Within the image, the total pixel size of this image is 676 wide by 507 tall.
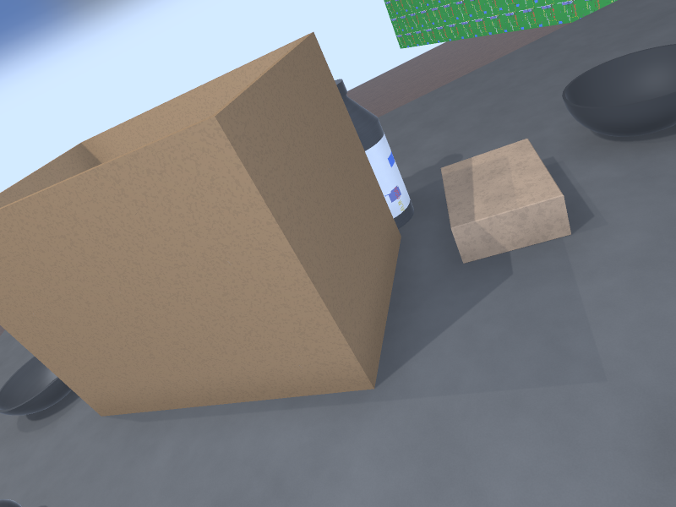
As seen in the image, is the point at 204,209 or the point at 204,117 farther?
the point at 204,117

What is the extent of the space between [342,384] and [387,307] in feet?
0.29

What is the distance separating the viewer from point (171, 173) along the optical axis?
10.05 inches

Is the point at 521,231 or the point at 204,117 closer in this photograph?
the point at 521,231

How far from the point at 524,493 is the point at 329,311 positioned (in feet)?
0.49

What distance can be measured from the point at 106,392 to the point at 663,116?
0.57 meters

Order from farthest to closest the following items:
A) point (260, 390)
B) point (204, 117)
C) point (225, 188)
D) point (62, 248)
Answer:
1. point (204, 117)
2. point (260, 390)
3. point (62, 248)
4. point (225, 188)

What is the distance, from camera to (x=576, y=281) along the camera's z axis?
336 mm

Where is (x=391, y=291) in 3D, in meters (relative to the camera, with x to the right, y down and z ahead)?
(0.050, 0.035, 0.420)

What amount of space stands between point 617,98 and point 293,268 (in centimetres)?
44.6

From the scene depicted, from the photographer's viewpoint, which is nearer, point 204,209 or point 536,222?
point 204,209

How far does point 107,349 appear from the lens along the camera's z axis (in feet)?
1.24

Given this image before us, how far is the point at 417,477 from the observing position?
0.27 metres

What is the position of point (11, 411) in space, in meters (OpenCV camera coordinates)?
(-0.346, 0.168, 0.477)

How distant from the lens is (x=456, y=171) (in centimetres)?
46.6

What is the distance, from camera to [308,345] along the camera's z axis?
321 millimetres

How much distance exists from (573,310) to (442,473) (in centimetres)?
14.7

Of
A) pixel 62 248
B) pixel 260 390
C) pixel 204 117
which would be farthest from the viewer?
pixel 204 117

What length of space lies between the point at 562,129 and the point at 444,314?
1.015 ft

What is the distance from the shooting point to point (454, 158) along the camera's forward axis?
1.932 feet

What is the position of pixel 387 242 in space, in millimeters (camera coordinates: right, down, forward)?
(48, -11, 441)

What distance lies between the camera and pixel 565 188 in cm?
43.4

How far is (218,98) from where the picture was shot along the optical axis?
0.43 meters
